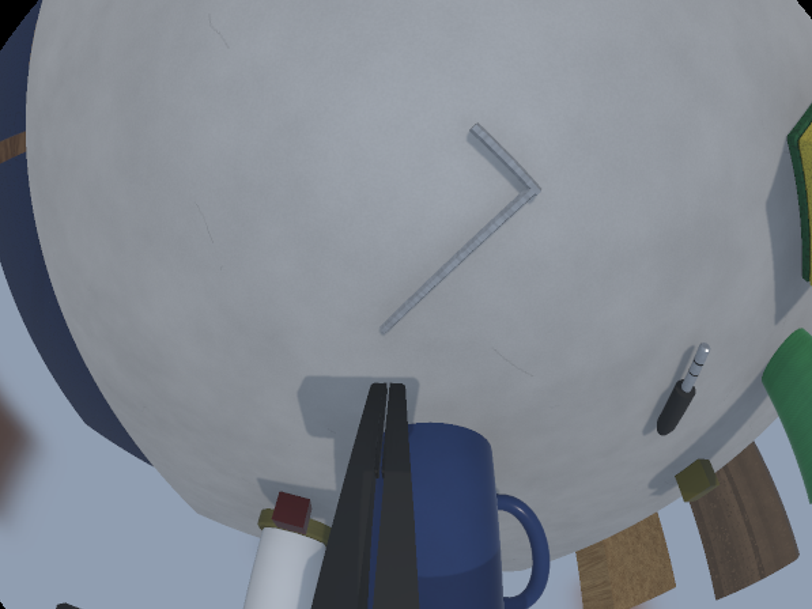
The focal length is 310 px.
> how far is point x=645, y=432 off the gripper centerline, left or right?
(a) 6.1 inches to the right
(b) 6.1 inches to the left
a
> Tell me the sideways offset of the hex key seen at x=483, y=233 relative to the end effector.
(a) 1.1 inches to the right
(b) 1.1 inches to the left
a
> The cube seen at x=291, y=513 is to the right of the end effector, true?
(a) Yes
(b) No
b
